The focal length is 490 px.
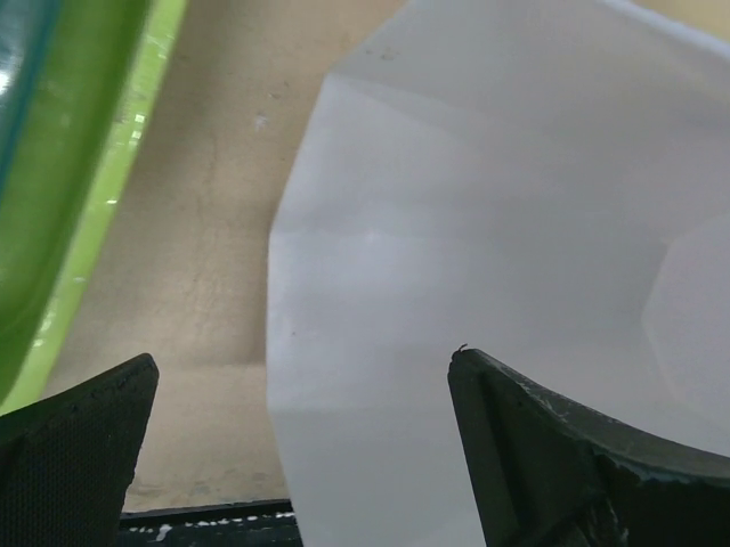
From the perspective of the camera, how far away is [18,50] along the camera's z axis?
4.60 inches

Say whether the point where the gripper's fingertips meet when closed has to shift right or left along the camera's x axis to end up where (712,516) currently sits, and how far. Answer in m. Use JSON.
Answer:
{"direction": "right", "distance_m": 0.053}

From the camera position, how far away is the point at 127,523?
271 millimetres

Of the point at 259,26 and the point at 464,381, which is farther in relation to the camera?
the point at 259,26

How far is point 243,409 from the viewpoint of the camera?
27.8 cm

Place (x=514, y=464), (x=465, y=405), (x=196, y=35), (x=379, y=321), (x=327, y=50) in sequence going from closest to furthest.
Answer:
(x=514, y=464) < (x=465, y=405) < (x=196, y=35) < (x=327, y=50) < (x=379, y=321)

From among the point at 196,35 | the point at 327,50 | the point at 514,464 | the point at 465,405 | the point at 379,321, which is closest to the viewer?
the point at 514,464

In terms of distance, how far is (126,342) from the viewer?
24.2 centimetres

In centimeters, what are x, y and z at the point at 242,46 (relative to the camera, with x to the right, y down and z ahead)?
(-5.7, -10.5, 22.3)

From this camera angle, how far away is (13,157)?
0.127m

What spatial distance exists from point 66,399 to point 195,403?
0.584 feet

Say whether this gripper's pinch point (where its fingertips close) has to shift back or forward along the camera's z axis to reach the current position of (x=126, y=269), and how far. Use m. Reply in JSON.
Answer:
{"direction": "forward", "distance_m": 0.085}

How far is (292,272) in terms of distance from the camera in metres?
0.264

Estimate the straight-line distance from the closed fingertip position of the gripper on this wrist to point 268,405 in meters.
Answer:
0.150

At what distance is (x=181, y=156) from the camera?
0.227 metres

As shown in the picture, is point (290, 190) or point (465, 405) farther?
point (290, 190)

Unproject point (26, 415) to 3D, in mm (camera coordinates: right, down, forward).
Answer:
(-65, 27, 89)

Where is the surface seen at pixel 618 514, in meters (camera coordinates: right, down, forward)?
(0.034, 0.033, 0.068)

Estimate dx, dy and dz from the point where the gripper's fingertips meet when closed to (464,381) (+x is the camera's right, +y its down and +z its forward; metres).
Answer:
(0.044, 0.003, -0.010)

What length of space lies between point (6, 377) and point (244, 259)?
0.121 meters

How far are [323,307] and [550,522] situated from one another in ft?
0.635

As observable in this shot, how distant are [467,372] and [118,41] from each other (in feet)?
0.468

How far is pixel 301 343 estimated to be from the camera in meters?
0.274

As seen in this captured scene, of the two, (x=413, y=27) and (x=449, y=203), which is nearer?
(x=413, y=27)

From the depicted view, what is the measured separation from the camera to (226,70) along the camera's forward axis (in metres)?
0.223

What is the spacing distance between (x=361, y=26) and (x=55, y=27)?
0.151 m

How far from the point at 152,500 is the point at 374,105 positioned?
9.97 inches
